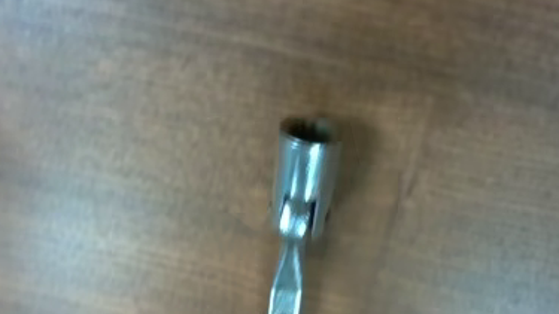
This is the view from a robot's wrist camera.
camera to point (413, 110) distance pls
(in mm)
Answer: Point (413, 110) sits about 129 mm away.
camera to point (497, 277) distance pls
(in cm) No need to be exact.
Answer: Roughly 14 cm from the viewpoint.
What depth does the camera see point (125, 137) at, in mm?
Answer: Close to 146 mm.
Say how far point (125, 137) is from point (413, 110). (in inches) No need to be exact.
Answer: Just about 3 in.
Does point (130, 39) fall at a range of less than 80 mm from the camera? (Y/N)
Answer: N
